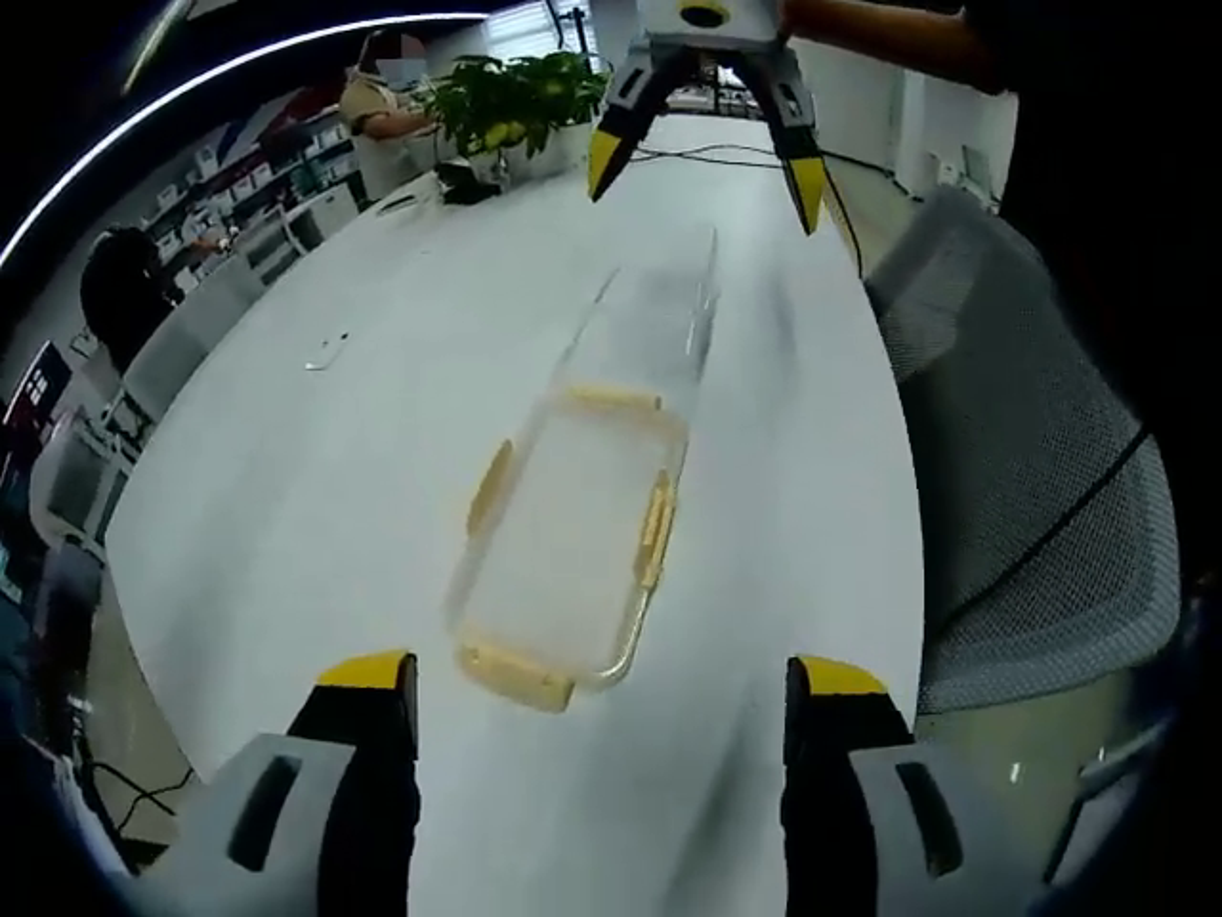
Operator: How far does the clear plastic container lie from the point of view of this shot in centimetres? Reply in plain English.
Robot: The z-distance from the camera to the clear plastic container is 24 centimetres.
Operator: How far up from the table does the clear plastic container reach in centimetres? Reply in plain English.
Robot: In this pose, the height of the clear plastic container is 3 centimetres.
